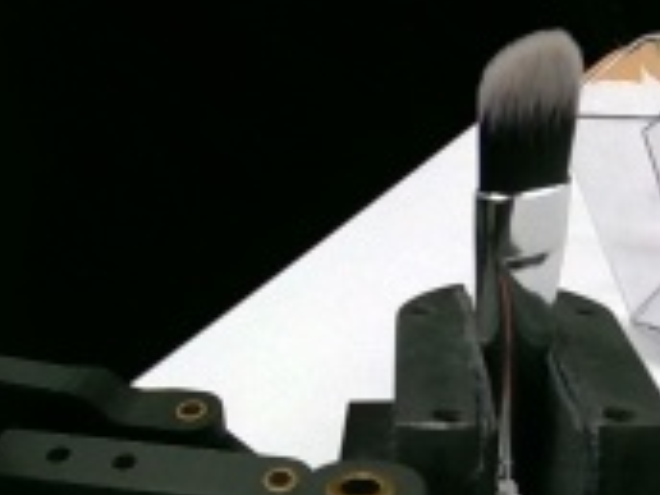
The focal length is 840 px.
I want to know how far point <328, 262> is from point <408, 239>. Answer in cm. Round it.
roughly 6 cm
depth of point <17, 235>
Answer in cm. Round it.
roughly 108 cm
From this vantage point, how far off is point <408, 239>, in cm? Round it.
roughly 50 cm
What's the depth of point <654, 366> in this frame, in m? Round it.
roughly 0.31 m
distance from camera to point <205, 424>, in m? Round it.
roughly 0.13 m
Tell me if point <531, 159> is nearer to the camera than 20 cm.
yes
